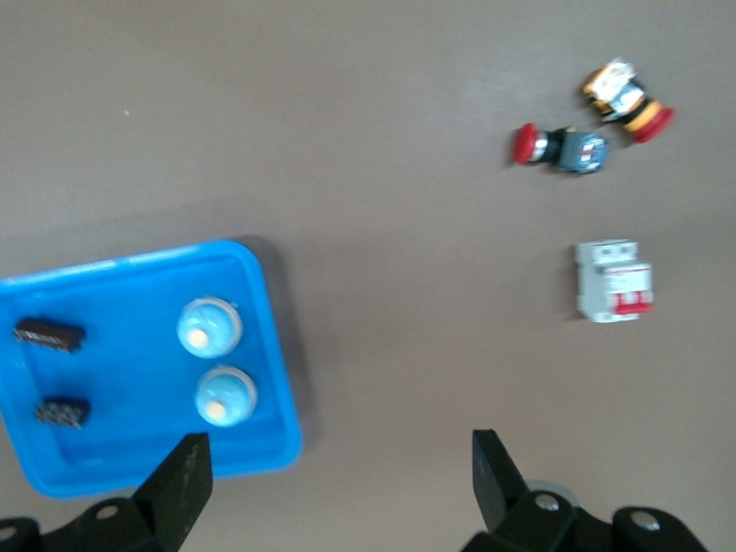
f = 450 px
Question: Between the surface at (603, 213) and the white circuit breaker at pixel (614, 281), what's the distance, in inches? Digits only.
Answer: 3

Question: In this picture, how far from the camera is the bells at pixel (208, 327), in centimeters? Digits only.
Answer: 46

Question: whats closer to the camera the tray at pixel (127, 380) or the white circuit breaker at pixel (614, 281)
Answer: white circuit breaker

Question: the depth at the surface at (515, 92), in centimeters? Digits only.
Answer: 43

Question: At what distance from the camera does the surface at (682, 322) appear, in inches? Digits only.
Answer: 19

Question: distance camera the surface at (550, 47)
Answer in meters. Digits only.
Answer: 0.42

